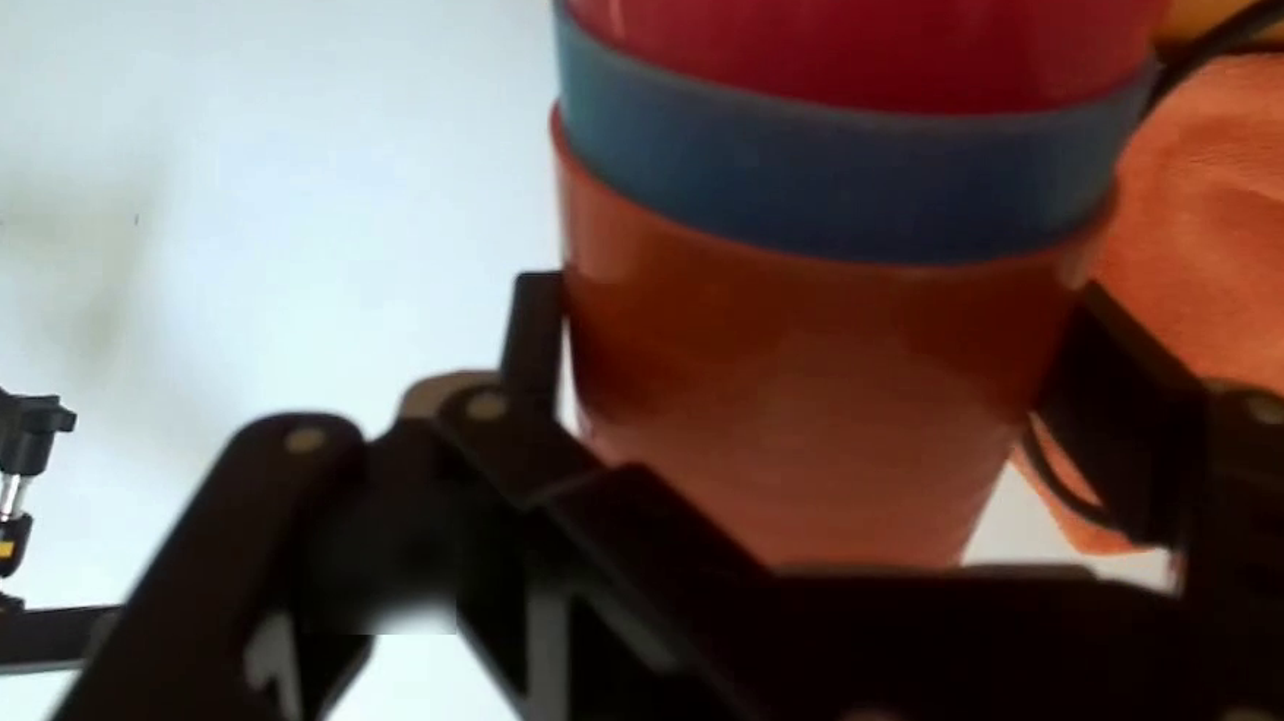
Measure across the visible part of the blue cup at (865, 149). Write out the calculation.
True span ≈ 6.4 cm
Opposite edges: (557, 108), (1111, 182)
Apparent span = √((1111 − 557)² + (182 − 108)²) = 559 px
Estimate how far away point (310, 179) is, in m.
0.731
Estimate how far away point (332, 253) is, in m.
0.730
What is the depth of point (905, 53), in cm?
10.4
